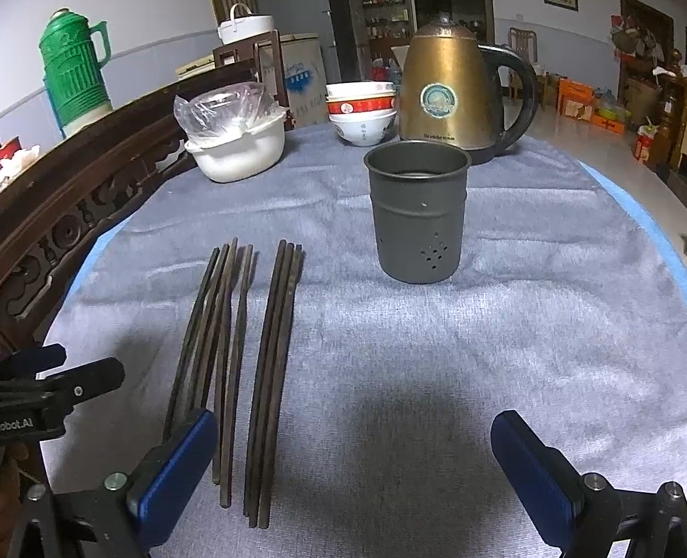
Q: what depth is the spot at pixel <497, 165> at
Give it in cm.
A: The camera is 43.4 cm from the spot at pixel <497, 165>.
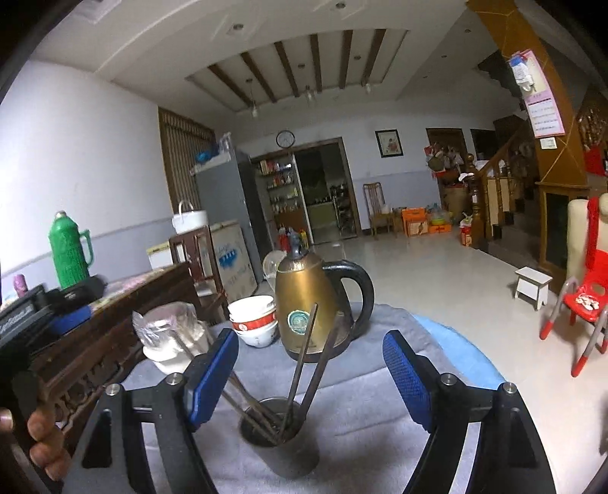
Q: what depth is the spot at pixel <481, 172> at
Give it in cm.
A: The camera is 207.6 cm from the spot at pixel <481, 172>.
